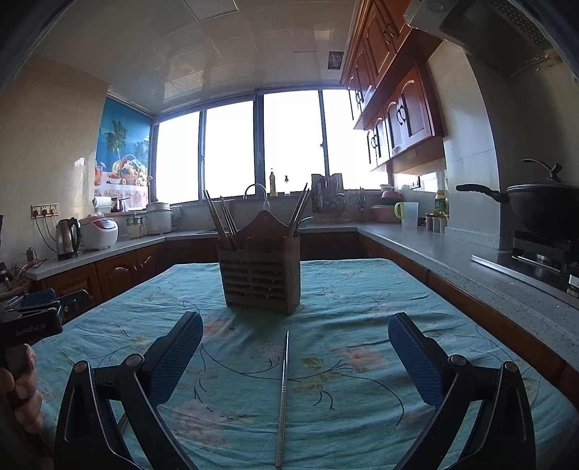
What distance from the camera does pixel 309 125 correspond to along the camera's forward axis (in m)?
2.014

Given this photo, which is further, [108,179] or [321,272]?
[108,179]

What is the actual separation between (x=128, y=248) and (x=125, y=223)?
0.715m

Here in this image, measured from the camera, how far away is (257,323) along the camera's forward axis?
0.353 metres

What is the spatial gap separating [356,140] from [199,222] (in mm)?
1755

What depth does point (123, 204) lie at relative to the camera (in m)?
1.599

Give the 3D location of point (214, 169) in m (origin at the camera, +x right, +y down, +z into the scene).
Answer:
(-0.840, -0.838, 2.151)

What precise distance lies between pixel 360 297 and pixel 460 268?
0.778 ft

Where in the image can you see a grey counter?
(452, 249)

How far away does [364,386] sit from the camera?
0.632 feet

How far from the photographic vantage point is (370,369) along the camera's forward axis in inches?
8.63

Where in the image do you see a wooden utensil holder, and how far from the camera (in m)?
[261,280], 0.390 m

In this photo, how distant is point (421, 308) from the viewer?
1.132 feet

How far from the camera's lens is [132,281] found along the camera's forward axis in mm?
1130

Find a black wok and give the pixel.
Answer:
(543, 202)

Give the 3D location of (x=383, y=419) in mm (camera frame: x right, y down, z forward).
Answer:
(79, 152, 142)

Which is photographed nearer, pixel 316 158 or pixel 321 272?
pixel 321 272

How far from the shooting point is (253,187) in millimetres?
2156

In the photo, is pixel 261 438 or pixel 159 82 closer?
pixel 261 438

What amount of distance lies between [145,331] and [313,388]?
0.293 m

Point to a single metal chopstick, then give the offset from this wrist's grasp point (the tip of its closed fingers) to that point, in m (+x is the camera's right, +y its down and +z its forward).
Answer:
(283, 390), offset (-0.012, 0.112, 0.070)
